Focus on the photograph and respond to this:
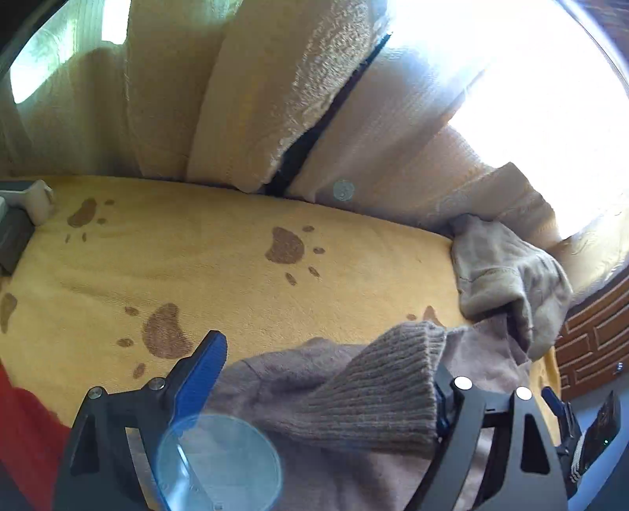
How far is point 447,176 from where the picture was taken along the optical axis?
23.4 centimetres

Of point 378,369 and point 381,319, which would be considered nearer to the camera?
point 378,369

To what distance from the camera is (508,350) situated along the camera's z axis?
234 mm

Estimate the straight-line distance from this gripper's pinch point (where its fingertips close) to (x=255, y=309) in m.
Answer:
0.074

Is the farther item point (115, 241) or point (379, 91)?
point (115, 241)

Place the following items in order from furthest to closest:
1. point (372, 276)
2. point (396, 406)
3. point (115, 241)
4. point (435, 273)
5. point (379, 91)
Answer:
point (435, 273)
point (372, 276)
point (115, 241)
point (379, 91)
point (396, 406)

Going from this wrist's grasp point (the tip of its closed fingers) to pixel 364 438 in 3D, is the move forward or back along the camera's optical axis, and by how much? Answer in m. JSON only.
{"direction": "back", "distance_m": 0.054}

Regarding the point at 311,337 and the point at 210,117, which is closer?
the point at 210,117

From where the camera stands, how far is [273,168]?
0.673 ft

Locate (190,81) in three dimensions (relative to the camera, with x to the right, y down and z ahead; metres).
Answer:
(-0.087, -0.137, 0.121)

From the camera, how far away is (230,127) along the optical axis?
150 mm

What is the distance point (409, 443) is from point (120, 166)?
13.51 inches

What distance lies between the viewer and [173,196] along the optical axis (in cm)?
21.5

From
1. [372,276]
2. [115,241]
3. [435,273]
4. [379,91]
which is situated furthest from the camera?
[435,273]

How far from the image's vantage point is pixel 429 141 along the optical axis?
195 mm

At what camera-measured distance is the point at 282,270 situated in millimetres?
216

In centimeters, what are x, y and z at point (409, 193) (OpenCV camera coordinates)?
(12.1, -9.0, 26.6)

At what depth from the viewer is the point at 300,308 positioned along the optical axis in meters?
0.203

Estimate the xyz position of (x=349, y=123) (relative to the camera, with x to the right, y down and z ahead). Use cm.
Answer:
(3.3, -12.1, 17.5)

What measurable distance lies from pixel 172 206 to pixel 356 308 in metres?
0.207

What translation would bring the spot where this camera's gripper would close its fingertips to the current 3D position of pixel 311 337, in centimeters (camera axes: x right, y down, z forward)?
(0.1, 2.2, 6.2)

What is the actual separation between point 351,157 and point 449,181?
130mm

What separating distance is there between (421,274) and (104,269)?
33.8 cm

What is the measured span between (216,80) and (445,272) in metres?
0.327

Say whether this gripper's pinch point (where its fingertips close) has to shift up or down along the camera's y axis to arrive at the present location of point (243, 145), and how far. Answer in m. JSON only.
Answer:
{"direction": "up", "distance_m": 0.131}

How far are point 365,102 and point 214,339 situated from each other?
0.630ft

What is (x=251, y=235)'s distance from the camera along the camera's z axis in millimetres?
223
